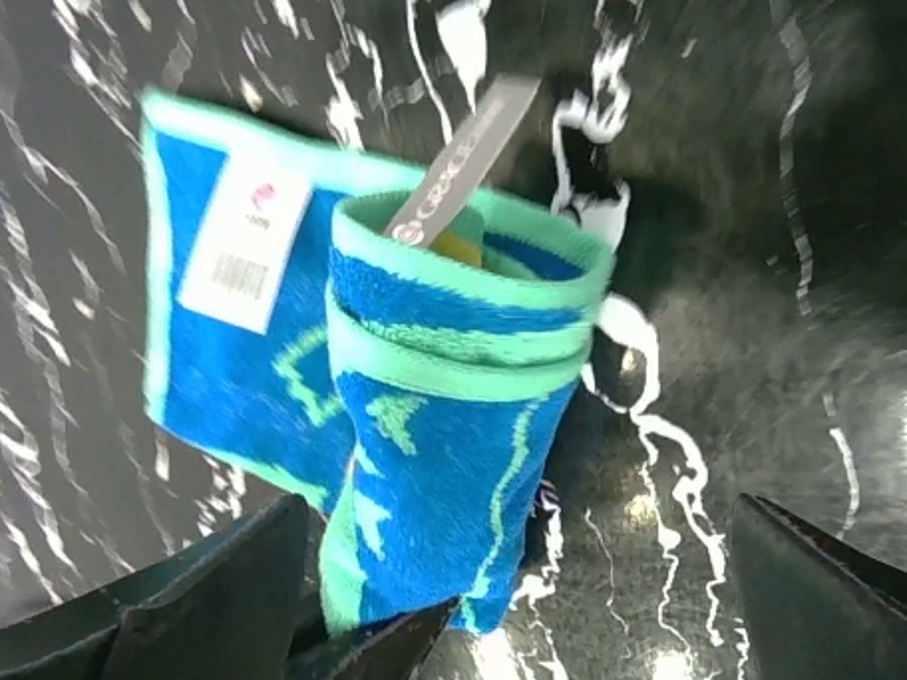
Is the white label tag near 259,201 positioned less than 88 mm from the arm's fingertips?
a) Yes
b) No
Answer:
b)
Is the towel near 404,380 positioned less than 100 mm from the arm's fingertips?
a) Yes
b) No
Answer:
a)
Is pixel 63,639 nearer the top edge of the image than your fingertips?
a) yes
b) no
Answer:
b)
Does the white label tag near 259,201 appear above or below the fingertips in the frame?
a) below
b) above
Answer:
b)
